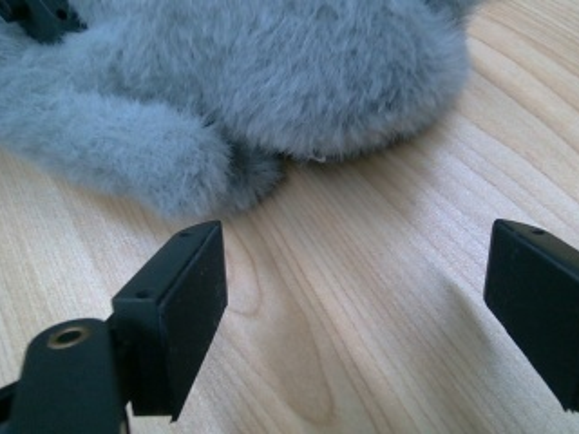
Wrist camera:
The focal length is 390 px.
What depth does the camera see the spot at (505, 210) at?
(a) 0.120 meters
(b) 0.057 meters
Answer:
(a) 0.120 meters
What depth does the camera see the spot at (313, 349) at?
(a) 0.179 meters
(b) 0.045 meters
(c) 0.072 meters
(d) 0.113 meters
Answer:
(d) 0.113 meters
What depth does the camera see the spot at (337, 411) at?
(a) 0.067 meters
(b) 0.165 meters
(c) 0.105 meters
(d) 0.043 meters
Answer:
(c) 0.105 meters
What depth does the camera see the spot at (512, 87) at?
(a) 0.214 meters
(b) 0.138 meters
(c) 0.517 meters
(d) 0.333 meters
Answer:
(b) 0.138 meters
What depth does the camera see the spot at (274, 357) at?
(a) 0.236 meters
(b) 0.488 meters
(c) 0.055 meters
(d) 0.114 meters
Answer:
(d) 0.114 meters
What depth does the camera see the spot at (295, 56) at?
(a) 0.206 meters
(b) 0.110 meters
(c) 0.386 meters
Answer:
(b) 0.110 meters
